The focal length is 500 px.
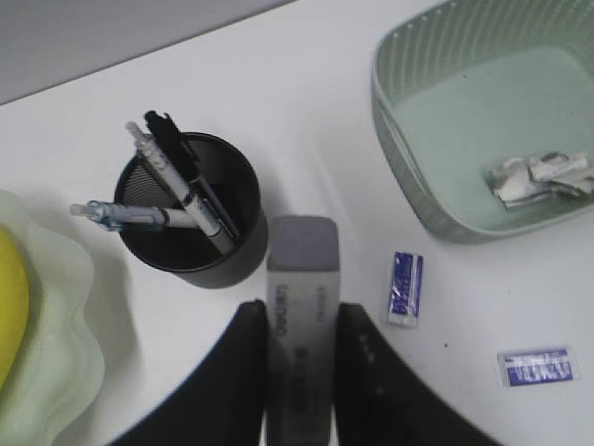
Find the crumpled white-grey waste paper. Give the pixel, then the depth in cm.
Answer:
(544, 176), 36.4 cm

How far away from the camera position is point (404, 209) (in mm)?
384

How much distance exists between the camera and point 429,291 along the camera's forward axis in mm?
370

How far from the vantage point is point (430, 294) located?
0.369 m

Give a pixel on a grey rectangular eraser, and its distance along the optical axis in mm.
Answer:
[300, 327], 106 mm

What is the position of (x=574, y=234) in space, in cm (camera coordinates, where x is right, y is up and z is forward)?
(20.3, -0.8, 37.7)

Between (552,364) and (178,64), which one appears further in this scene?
(178,64)

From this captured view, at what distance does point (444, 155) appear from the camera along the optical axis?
391mm

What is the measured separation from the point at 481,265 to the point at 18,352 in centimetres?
33.3

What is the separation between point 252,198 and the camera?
311 mm

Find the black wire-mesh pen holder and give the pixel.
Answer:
(230, 267)

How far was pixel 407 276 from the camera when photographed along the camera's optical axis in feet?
1.185

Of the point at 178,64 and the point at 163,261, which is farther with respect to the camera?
the point at 178,64

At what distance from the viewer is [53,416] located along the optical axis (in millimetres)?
331

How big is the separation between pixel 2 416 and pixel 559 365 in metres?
0.385

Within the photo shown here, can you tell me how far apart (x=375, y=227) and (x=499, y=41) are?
0.171 metres

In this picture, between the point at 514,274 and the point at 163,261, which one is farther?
the point at 514,274

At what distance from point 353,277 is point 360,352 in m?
0.281

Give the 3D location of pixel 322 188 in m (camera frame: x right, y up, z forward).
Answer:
(0.020, 0.027, 0.389)

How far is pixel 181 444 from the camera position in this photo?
6.6cm
